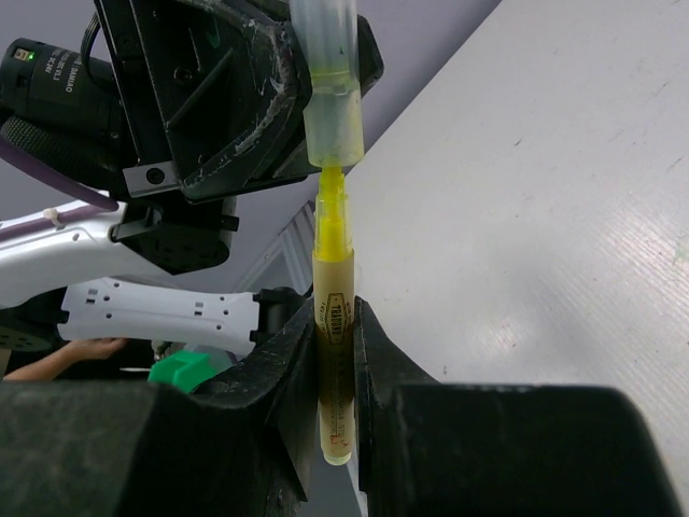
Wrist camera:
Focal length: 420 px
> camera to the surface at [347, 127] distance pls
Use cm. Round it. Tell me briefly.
The depth is 9 cm.
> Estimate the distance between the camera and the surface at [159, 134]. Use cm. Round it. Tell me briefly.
The camera is 16 cm from the surface at [159, 134].
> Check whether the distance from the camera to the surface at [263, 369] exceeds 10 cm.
no
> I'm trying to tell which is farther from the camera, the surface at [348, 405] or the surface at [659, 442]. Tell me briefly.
The surface at [659, 442] is further.
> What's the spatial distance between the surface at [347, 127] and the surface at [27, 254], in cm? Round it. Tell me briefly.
approx 33 cm
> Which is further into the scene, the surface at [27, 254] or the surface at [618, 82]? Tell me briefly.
Farther: the surface at [618, 82]
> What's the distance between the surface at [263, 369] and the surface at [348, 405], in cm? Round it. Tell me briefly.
Looks like 5 cm.
